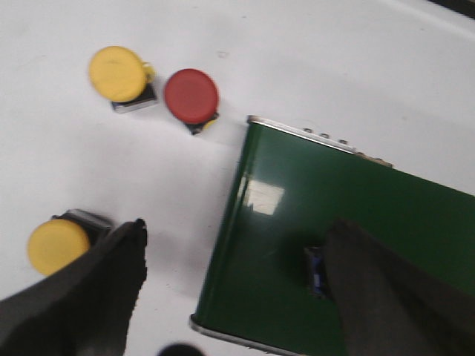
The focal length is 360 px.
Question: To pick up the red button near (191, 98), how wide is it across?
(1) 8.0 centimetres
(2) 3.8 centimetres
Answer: (2) 3.8 centimetres

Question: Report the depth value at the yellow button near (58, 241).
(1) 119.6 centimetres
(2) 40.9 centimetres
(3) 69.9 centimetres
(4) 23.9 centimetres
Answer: (4) 23.9 centimetres

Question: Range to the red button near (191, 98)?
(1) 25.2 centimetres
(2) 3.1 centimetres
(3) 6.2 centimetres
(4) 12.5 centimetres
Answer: (1) 25.2 centimetres

